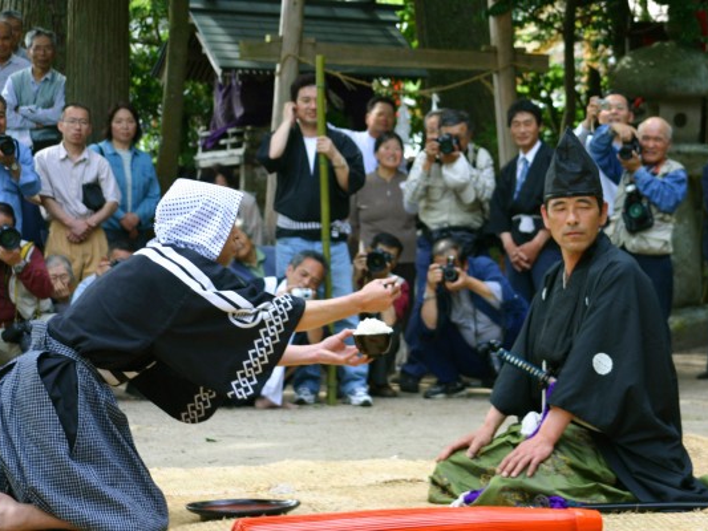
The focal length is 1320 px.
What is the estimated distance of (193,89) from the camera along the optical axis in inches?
608

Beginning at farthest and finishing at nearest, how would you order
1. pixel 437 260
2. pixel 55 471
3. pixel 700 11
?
pixel 700 11, pixel 437 260, pixel 55 471

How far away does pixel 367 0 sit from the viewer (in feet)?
40.6

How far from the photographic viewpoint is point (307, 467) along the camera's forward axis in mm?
5391

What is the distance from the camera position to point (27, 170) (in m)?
7.69

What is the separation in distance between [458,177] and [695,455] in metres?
2.85

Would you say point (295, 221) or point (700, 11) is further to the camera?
point (700, 11)

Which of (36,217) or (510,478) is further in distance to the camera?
(36,217)

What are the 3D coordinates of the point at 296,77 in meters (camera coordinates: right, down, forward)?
(-0.36, -1.17, 8.21)

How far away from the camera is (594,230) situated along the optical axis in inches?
177

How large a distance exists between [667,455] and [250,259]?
4.29 m

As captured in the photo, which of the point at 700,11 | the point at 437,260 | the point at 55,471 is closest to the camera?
the point at 55,471

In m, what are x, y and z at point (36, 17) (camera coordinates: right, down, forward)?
(-2.35, -1.84, 9.76)

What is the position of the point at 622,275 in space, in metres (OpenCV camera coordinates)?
(0.88, 0.03, 4.33)

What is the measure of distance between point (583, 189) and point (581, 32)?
9387mm

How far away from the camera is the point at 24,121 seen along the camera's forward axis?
339 inches

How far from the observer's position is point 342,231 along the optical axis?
7981 millimetres

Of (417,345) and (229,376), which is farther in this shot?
(417,345)

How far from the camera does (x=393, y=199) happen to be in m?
8.50

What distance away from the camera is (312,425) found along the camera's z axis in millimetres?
6958

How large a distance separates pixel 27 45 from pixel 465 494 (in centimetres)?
563

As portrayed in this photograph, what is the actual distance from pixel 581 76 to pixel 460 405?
7.55 metres

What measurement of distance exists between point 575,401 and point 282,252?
394 centimetres
